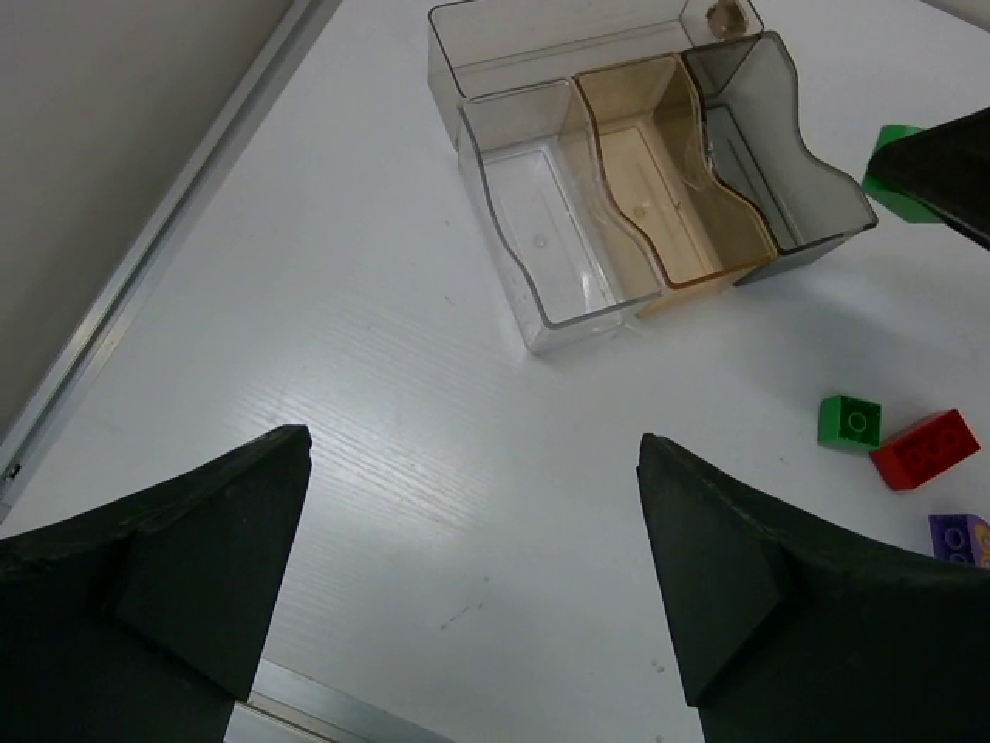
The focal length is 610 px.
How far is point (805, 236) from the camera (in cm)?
44.9
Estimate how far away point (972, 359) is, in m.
0.451
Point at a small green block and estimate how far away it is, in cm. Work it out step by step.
Position in the image: (846, 418)
Opposite edges: (846, 447), (853, 398)
Span in pixels = √((853 - 846)² + (447 - 398)²) = 49 px
Actual span ≈ 3.5 cm
Distance = focal length · actual span / span in pixels = 610 · 3.5 / 49 = 43.6 cm
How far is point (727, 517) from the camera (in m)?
0.092
